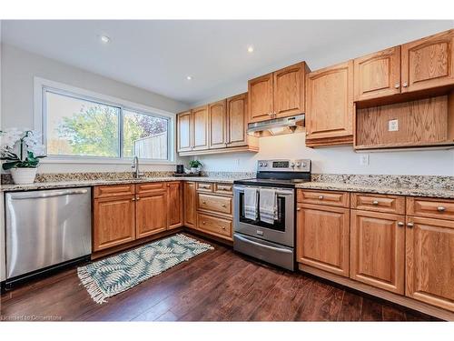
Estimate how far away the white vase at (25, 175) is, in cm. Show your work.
Opposite edges: (10, 171), (37, 171)
True size ~ 27.9 cm
Size in pixels = 37 - 10 = 27 px
Focal length ~ 200 px
Distance = focal length * true size / size in pixels = 200 * 27.9 / 27 = 206.7 cm
